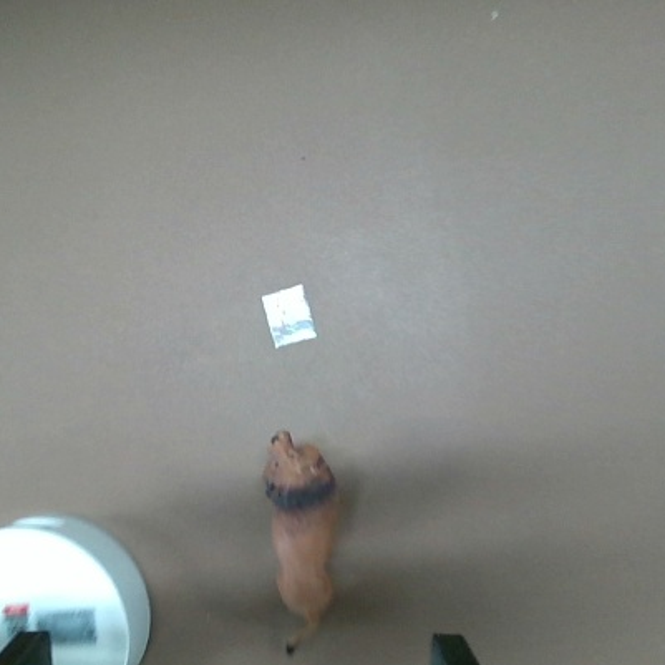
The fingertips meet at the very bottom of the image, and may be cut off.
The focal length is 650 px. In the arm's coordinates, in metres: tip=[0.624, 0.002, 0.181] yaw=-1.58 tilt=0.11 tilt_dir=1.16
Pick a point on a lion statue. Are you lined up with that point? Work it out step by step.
Lion statue: at (299, 531)
Going straight down, the gripper lands at: (294, 523)
Offset right in the picture ≈ 0.003 m
Offset up in the picture ≈ -0.005 m
Picture right, in the arm's axes = (cos(yaw), sin(yaw)) = (cos(-1.58), sin(-1.58)) = (-0.009, -1.000)
Picture up, in the arm's axes = (-sin(yaw), cos(yaw)) = (1.000, -0.009)
Move = offset right × picture right + offset up × picture up = 0.003 × (-0.009, -1.000) + (-0.005) × (1.000, -0.009) = (-0.005, -0.003) m
Target = tip + move = (0.624, 0.002) + (-0.005, -0.003) = (0.619, -0.001) m
Length of the move = √((-0.005)² + (-0.003)²) = 0.006 m
Lined up (within 0.02 m)? 0.006 < 0.02, so yes
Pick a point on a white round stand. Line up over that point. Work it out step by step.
White round stand: at (48, 616)
Going straight down, the gripper lands at: (294, 523)
Offset right in the picture ≈ -0.135 m
Offset up in the picture ≈ -0.056 m
Picture right, in the arm's axes = (cos(yaw), sin(yaw)) = (cos(-1.58), sin(-1.58)) = (-0.009, -1.000)
Picture up, in the arm's axes = (-sin(yaw), cos(yaw)) = (1.000, -0.009)
Move = offset right × picture right + offset up × picture up = -0.135 × (-0.009, -1.000) + (-0.056) × (1.000, -0.009) = (-0.055, 0.136) m
Target = tip + move = (0.624, 0.002) + (-0.055, 0.136) = (0.569, 0.138) m
Length of the move = √((-0.055)² + 0.136²) = 0.147 m
Lined up before the move (within 0.02 m)? 0.147 ≥ 0.02, so no
